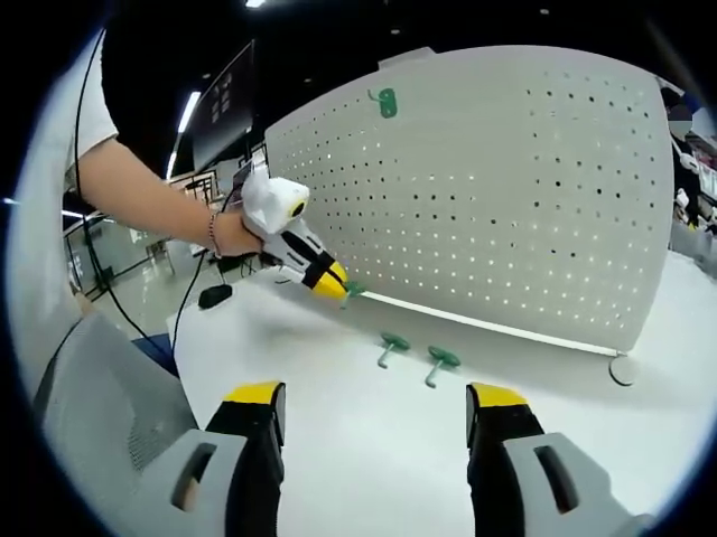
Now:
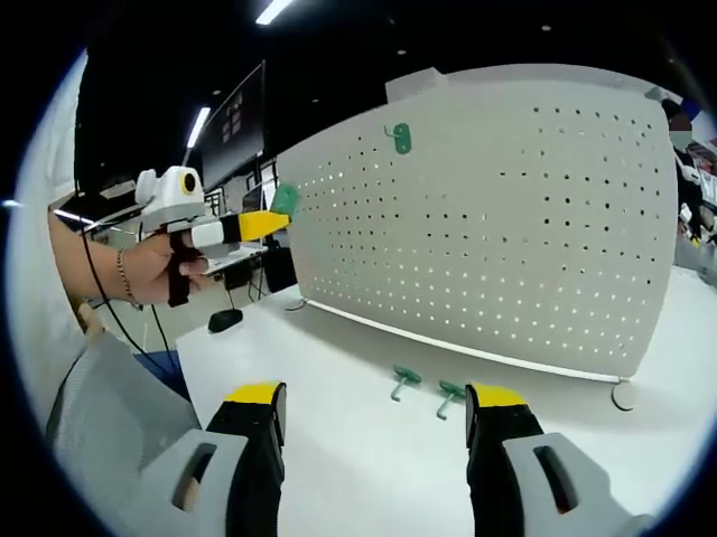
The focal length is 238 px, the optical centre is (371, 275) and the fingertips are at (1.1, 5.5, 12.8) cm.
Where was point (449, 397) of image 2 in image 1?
[438, 364]
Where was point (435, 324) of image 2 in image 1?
[423, 291]
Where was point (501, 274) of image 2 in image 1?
[492, 236]
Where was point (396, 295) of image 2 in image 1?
[383, 262]
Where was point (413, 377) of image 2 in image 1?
[401, 344]
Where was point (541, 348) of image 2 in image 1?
[535, 315]
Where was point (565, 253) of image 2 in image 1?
[561, 215]
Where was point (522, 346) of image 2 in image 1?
[515, 313]
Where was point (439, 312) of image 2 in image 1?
[428, 277]
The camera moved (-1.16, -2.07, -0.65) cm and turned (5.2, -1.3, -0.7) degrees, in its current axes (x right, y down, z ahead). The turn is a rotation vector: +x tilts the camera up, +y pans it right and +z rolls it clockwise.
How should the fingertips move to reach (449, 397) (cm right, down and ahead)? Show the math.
Same point in image 1: (438, 364)
Lens distortion: too large to triangulate
Estimated depth ≈ 25.1 cm
Right of the camera ≈ 9.5 cm
Down from the camera ≈ 15.0 cm
From the fingertips = (right, down, depth) − fingertips = (9.5, 15.0, 25.1) − (1.1, 5.5, 12.8) = (8.4, 9.5, 12.3) cm
Between the fingers? no
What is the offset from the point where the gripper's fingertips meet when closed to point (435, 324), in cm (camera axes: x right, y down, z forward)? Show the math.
Same point in image 1: (423, 291)
Lens distortion: too large to triangulate
Estimated depth ≈ 35.5 cm
Right of the camera ≈ 9.8 cm
Down from the camera ≈ 7.8 cm
From the fingertips = (right, down, depth) − fingertips = (9.8, 7.8, 35.5) − (1.1, 5.5, 12.8) = (8.7, 2.3, 22.7) cm
Between the fingers? no
